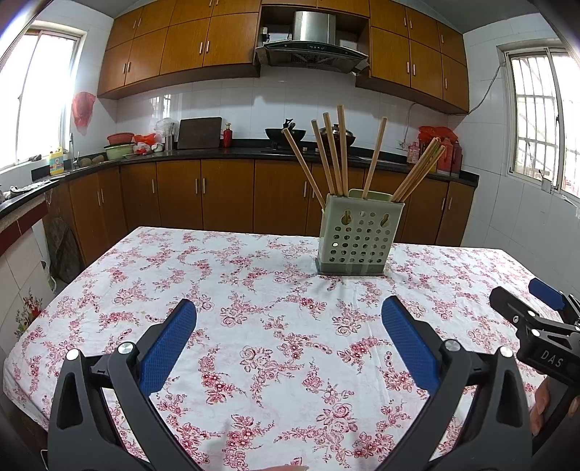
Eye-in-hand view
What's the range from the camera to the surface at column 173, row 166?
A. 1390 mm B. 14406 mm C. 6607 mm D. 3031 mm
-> A
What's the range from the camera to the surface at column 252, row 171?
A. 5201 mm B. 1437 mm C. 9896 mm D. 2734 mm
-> B
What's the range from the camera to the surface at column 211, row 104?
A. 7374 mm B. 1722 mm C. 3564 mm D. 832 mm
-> B
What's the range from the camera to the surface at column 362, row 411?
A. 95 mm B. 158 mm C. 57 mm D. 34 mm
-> B
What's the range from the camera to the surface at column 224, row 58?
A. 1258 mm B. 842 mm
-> A
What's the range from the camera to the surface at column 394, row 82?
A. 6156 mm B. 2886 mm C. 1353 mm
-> C
